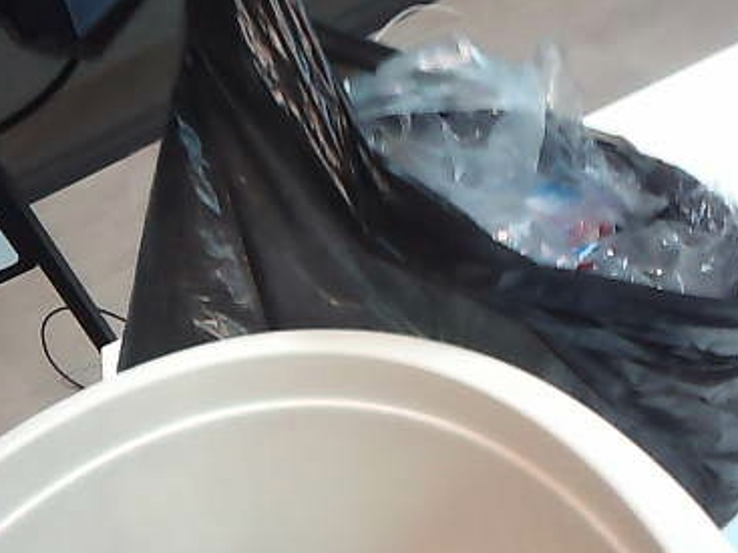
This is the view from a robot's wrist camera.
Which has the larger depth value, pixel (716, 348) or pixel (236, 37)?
pixel (716, 348)
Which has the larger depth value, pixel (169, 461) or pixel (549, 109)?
pixel (549, 109)
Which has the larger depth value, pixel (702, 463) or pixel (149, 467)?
pixel (702, 463)
